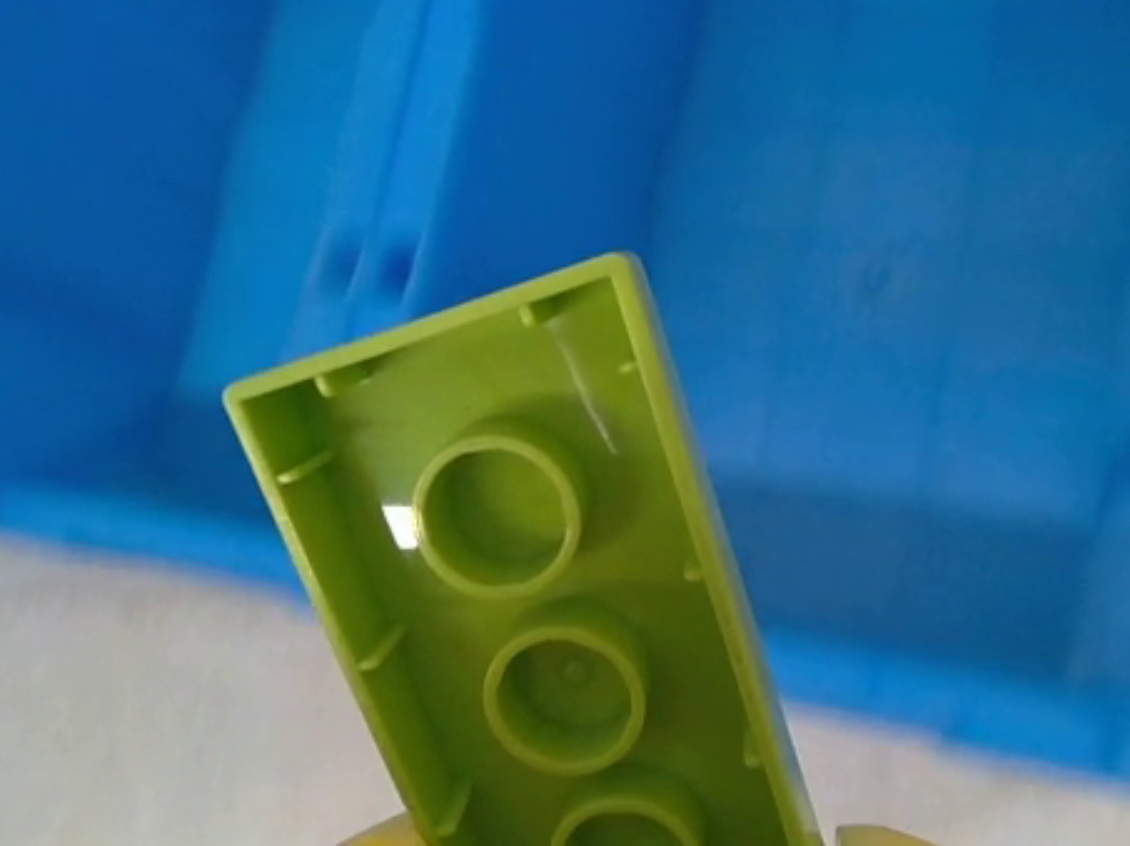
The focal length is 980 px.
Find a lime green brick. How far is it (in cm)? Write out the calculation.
Position in the image: (482, 475)
Endpoints: (378, 743), (750, 619)
Size in pixels = sqrt((750 - 378)**2 + (743 - 619)**2) = 392 px
True size ~ 3.3 cm
Depth = focal length * true size / size in pixels = 980 * 3.3 / 392 = 8.2 cm
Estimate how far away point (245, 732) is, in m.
0.295
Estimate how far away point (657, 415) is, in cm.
7.4
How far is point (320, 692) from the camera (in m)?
0.290
